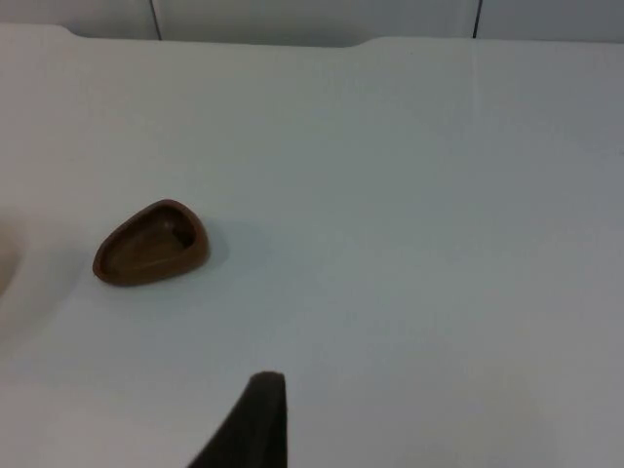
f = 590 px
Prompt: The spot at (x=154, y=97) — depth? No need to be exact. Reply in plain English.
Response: By my estimate, the spot at (x=154, y=97) is 672 millimeters from the camera.

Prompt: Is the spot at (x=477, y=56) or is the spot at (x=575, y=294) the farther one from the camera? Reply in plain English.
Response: Comparing the spot at (x=575, y=294) and the spot at (x=477, y=56), the more distant object is the spot at (x=477, y=56).

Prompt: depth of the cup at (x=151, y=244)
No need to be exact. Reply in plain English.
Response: By my estimate, the cup at (x=151, y=244) is 515 millimeters from the camera.

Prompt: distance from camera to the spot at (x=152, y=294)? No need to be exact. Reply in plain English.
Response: Along the camera's viewing axis, the spot at (x=152, y=294) is 489 millimeters out.

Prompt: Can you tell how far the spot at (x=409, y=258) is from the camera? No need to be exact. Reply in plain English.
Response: The spot at (x=409, y=258) is at a depth of 505 millimeters.

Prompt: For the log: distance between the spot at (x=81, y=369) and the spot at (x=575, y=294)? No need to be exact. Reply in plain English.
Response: The spot at (x=575, y=294) lies at a distance from the spot at (x=81, y=369) of about 385 millimeters.

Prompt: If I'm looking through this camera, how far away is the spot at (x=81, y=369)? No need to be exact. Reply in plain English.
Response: The distance from the camera to the spot at (x=81, y=369) is 446 millimeters.

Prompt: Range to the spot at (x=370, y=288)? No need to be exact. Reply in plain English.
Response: The spot at (x=370, y=288) appears at a camera distance of 486 millimeters.

